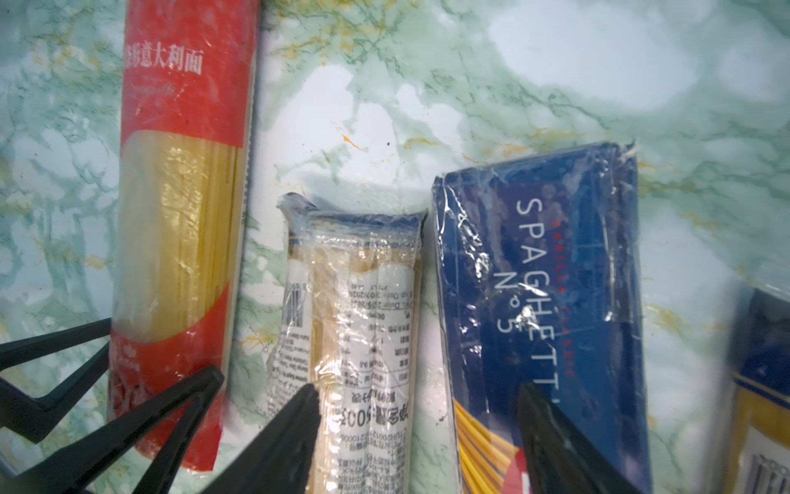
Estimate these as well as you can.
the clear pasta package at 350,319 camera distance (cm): 12.7
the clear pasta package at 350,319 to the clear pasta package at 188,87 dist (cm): 14.5
